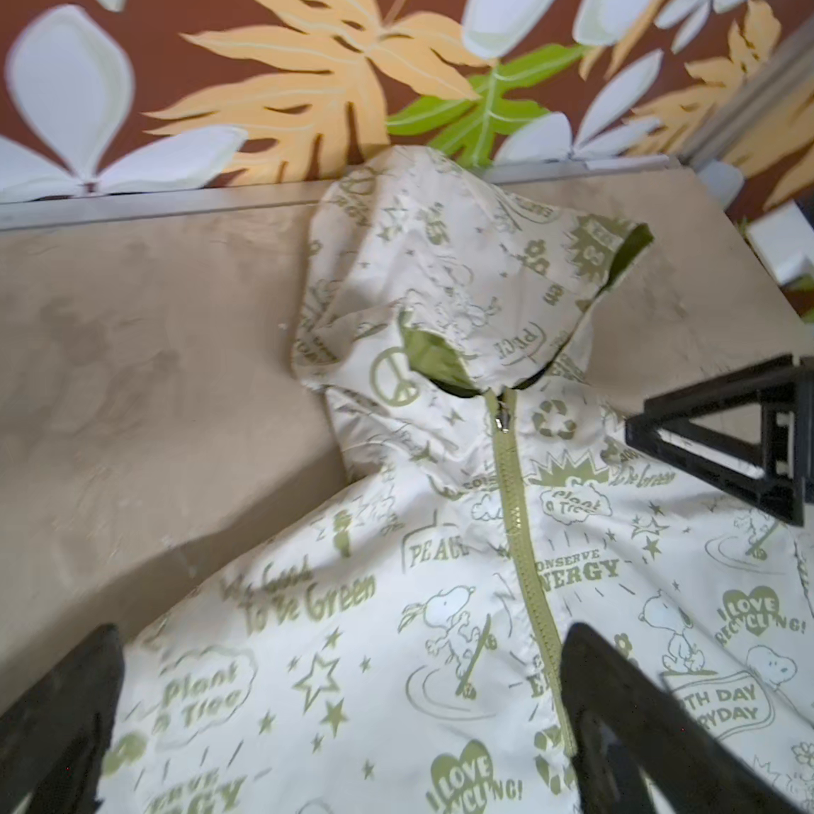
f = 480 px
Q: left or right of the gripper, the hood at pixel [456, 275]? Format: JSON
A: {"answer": "right"}
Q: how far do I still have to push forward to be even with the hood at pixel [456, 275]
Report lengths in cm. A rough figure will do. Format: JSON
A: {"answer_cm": 32}
